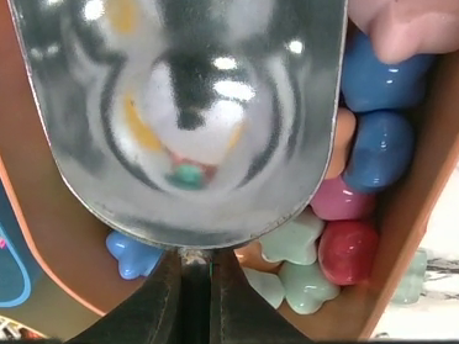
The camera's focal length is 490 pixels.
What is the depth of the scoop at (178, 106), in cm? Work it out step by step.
Physical size ≈ 5.5 cm
Edge pixels: (37, 106), (336, 106)
Size in pixels = 336 - 37 = 299 px
Depth = focal length × physical size / size in pixels = 490 × 5.5 / 299 = 9.0 cm
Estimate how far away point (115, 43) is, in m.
0.09
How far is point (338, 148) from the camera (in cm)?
11.7
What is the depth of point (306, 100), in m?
0.09
